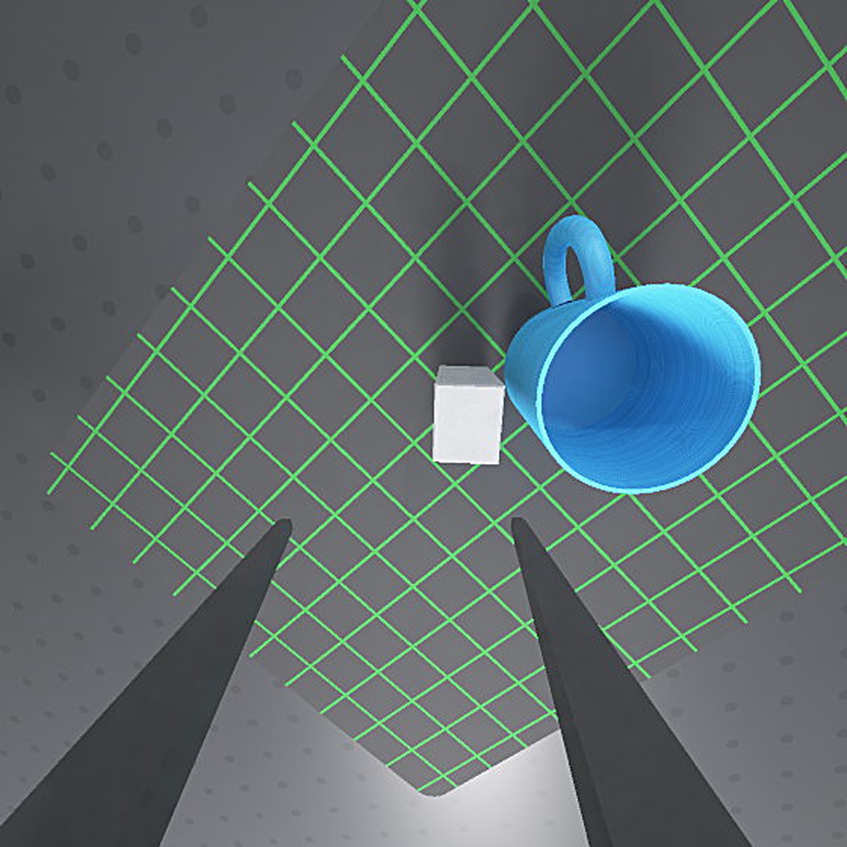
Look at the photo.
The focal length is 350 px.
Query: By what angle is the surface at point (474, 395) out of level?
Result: about 0 deg
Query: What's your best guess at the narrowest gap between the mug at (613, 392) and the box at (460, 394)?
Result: about 0.9 cm
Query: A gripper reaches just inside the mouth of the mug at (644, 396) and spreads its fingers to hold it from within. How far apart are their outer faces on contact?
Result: about 7.0 cm
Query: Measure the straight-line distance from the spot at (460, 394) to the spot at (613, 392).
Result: about 10.7 cm
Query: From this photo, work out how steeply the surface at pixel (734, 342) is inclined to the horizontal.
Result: about 90 deg
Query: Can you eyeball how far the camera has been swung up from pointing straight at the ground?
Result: about 16 deg
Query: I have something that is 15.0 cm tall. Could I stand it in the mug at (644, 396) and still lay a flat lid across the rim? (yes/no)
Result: no
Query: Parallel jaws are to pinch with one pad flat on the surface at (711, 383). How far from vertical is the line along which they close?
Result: about 90 deg
